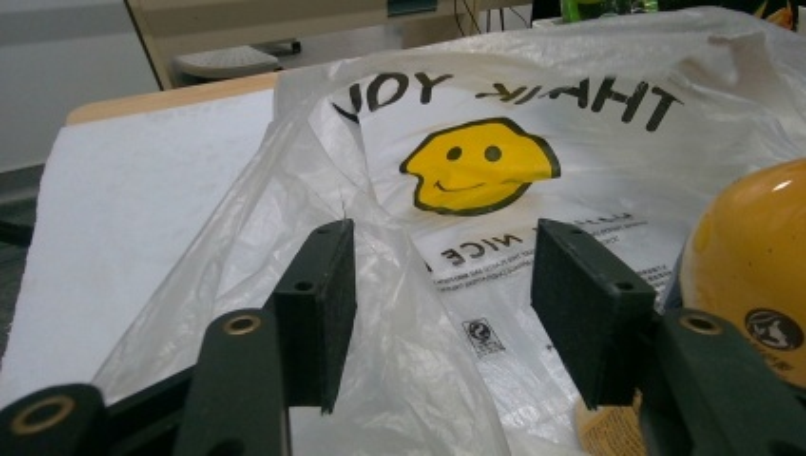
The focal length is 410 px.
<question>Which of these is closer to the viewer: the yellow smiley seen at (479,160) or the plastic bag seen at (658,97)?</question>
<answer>the plastic bag</answer>
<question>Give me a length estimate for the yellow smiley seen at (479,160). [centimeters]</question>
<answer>roughly 9.5 cm</answer>
